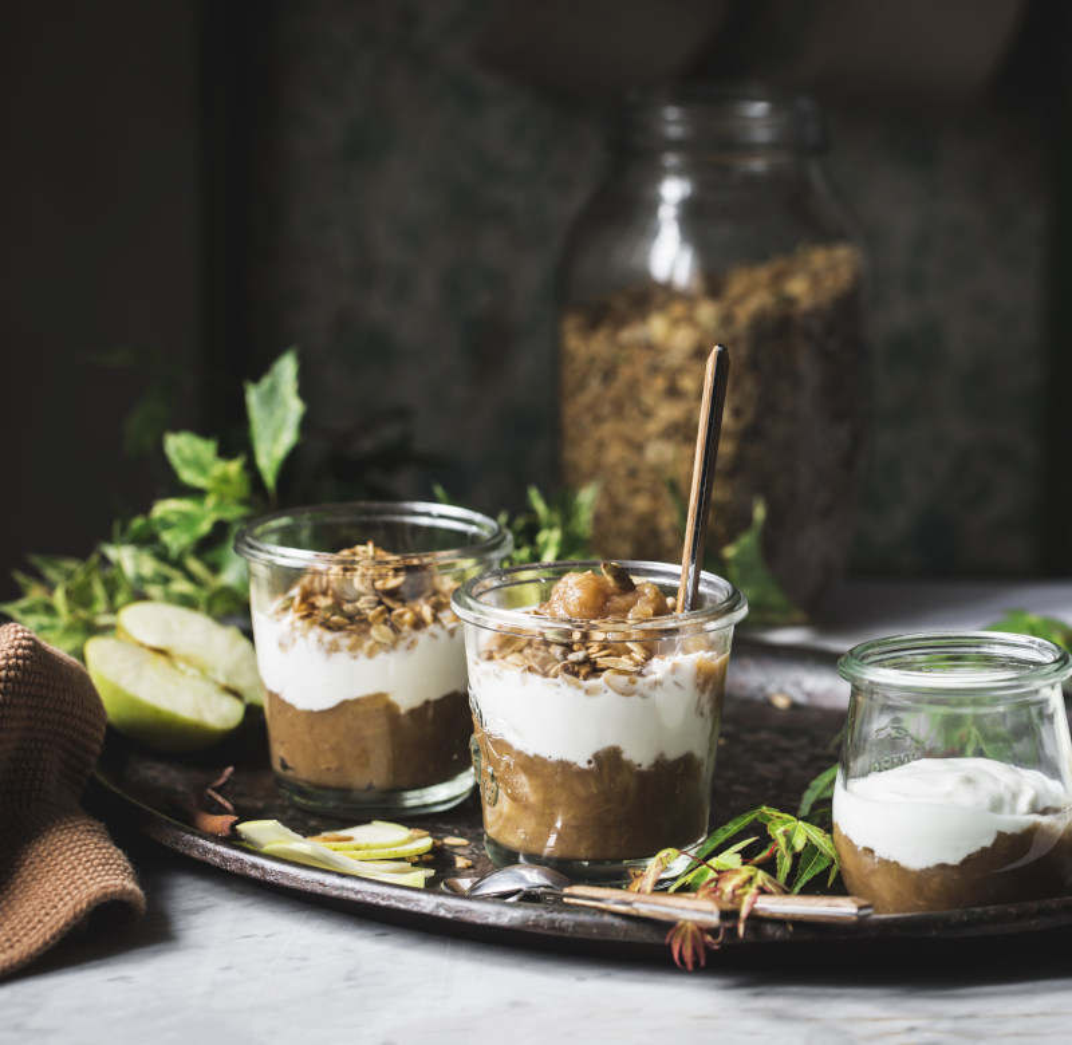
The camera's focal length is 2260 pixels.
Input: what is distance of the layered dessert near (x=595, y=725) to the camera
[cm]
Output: 65.0 cm
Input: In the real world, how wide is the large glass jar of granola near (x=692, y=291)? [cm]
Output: 13.4 cm
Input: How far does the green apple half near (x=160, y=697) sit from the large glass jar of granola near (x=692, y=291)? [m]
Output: 0.338 m
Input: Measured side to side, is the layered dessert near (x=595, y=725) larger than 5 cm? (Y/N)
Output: Y
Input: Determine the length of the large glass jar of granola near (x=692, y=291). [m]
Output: 0.232 m
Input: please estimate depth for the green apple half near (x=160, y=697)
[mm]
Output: 766 mm
